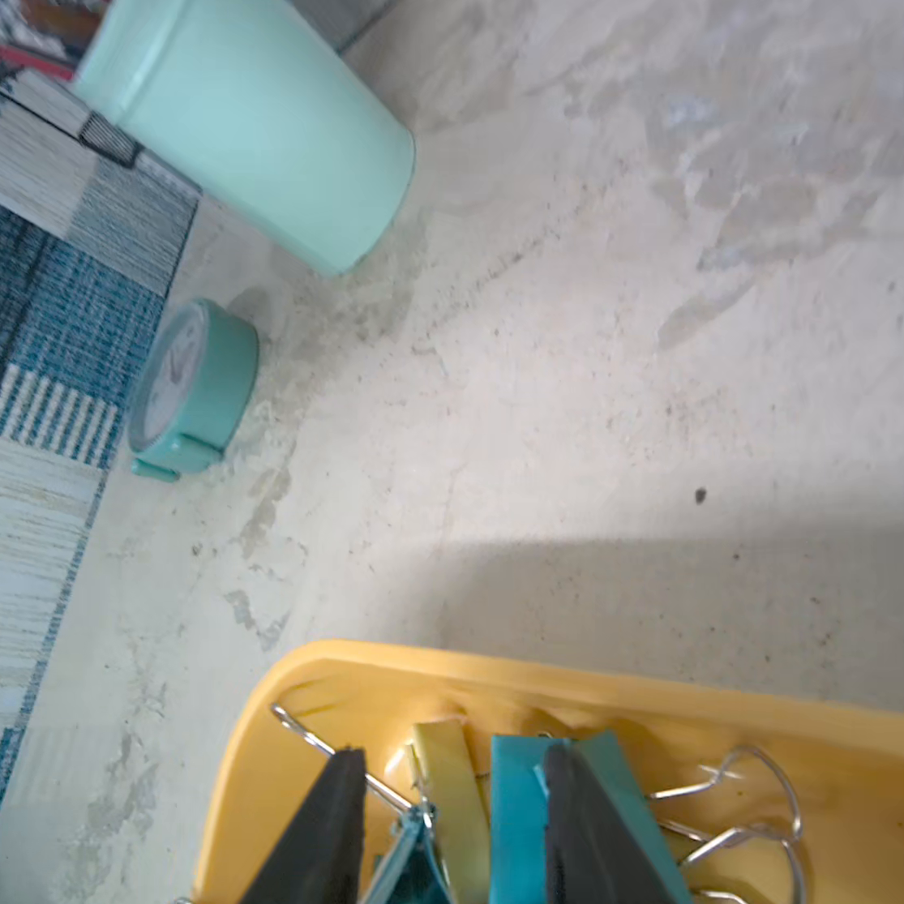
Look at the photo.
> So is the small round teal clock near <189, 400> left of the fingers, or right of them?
I'm going with left.
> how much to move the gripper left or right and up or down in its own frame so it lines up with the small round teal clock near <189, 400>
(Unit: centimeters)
It's 18.5 centimeters left and 3.7 centimeters down in the gripper's frame.
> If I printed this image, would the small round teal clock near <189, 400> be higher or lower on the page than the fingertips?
The small round teal clock near <189, 400> is higher in the image.
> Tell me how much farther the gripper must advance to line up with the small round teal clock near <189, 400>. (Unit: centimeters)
Roughly 29.4 centimeters ahead of the tips.
